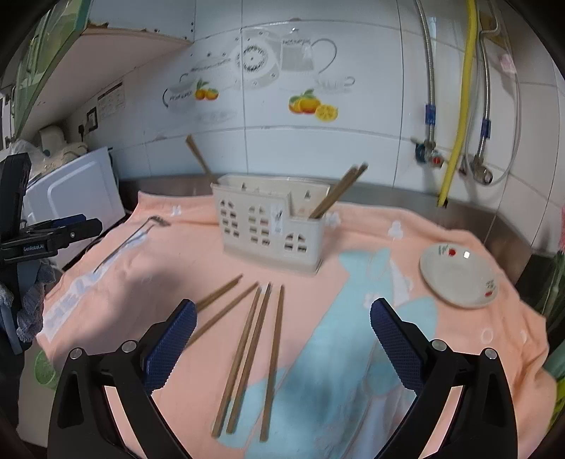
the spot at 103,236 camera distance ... 502 mm
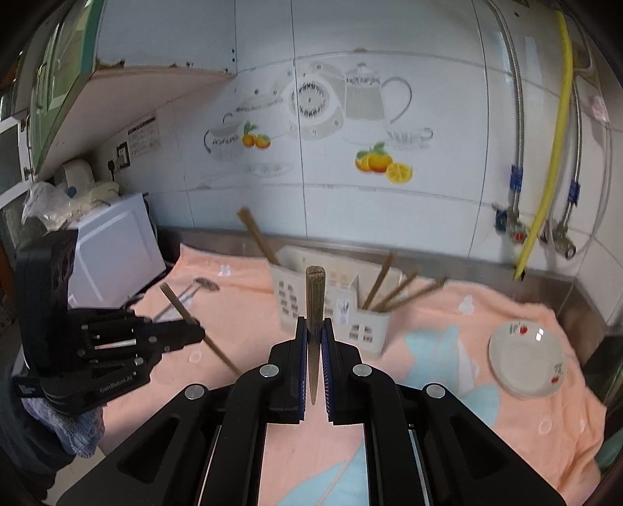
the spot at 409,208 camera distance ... 393 mm
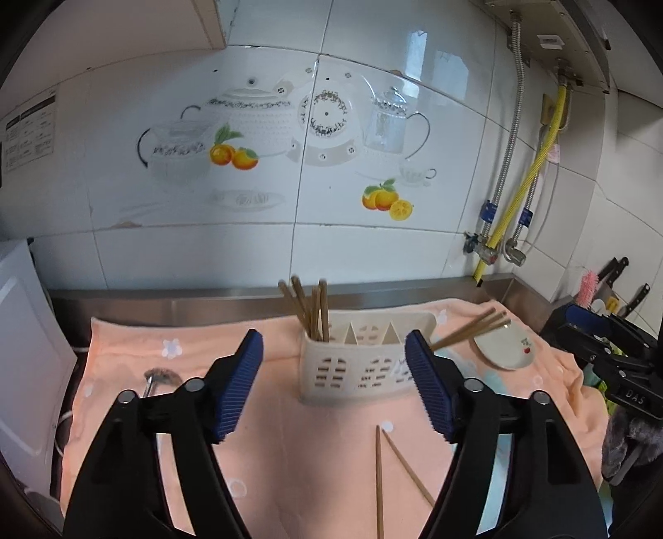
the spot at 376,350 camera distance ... 297 mm
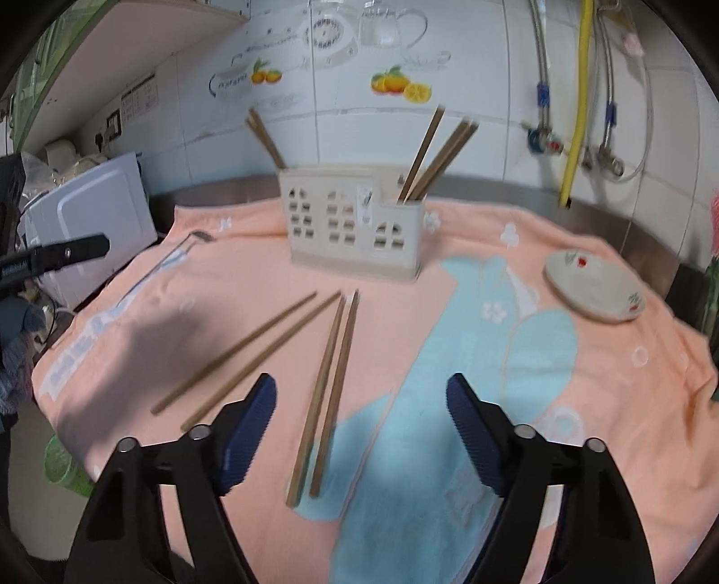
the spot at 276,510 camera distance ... 146 mm
